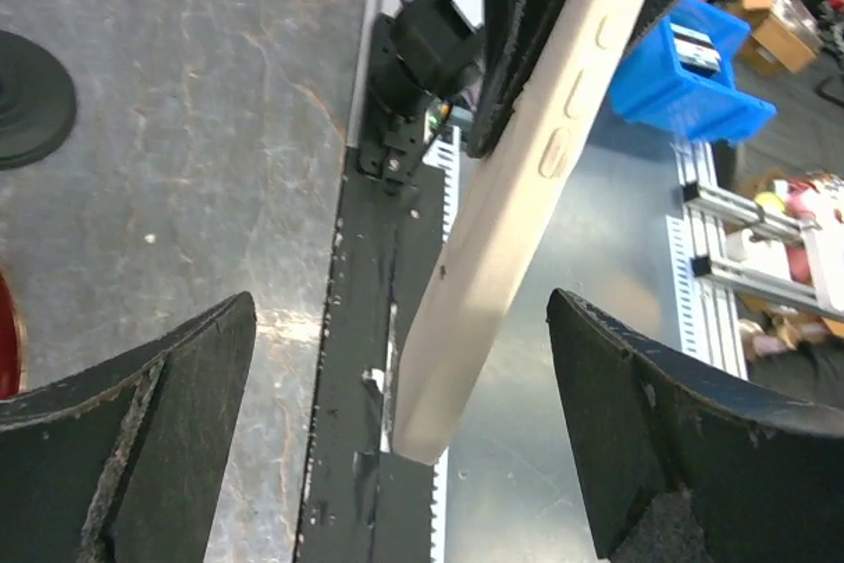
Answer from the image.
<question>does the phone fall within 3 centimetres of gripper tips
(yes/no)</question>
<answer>no</answer>
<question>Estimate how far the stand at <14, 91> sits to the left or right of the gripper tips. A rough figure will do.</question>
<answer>left: 29 centimetres</answer>
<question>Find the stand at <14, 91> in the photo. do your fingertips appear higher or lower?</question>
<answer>lower</answer>
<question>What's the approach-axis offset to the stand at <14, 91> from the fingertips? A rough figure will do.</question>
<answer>25 centimetres</answer>
